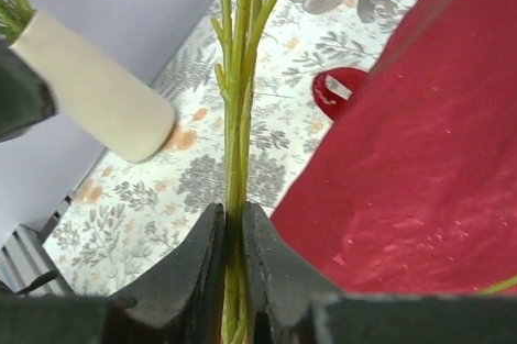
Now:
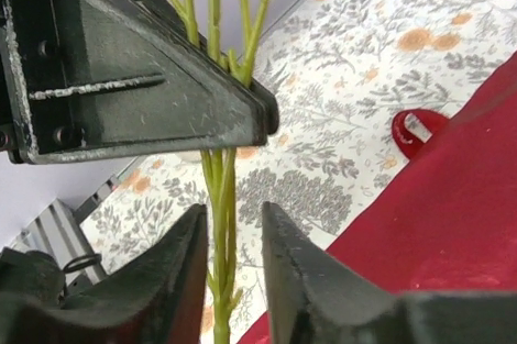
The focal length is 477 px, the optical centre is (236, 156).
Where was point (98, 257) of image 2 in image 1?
[56, 273]
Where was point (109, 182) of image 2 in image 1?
[68, 199]
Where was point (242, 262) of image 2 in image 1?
hidden
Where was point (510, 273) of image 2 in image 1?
[432, 211]
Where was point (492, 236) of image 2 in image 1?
[413, 179]
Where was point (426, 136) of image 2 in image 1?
[347, 94]
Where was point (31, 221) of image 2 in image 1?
out of view
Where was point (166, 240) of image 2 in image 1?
on the gripper
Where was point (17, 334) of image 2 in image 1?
on the gripper
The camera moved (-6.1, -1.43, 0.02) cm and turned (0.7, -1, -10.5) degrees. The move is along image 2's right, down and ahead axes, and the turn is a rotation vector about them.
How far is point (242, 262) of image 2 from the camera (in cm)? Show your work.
Match in image 1: hidden, so can't triangulate
Estimated depth ≈ 49.1 cm
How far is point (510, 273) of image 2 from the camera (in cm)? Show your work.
Match in image 1: (432, 211)
Lens distortion: small
Corrected for the turn = (432, 211) rotated by (-0.7, 1, 10.5) degrees = (428, 253)
Shift in x = 428 - 510 = -82 px
Pixels from centre = 428 - 236 = 192 px
Depth = (focal length · move right - pixels from centre · move ahead) / shift = (477 · (-6.1) - 192 · 0.02) / (-82) = (-2909.7 - 3.84) / (-82) = -2913.54 / (-82) = 35.5 cm
